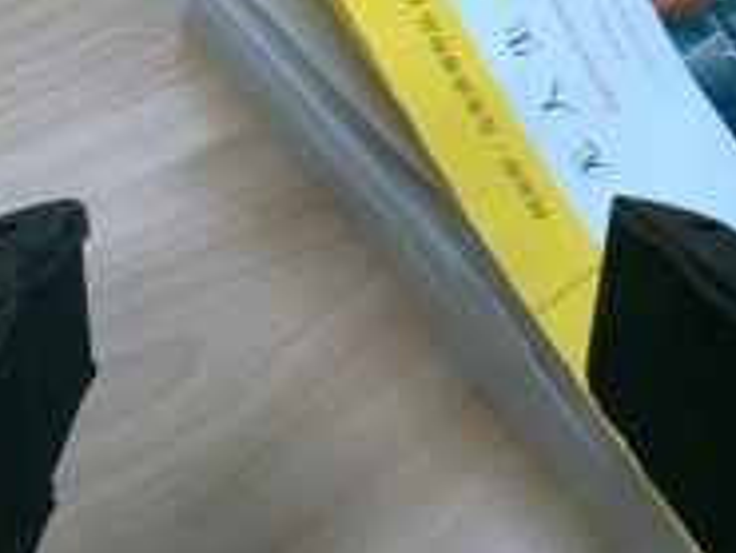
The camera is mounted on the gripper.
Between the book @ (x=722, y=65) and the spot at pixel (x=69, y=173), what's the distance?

Just about 134 millimeters.

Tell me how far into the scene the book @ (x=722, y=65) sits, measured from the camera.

I'd say 186 millimeters.

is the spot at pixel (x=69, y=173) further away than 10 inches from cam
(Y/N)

N.

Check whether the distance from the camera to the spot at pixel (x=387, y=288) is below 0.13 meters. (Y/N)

N.

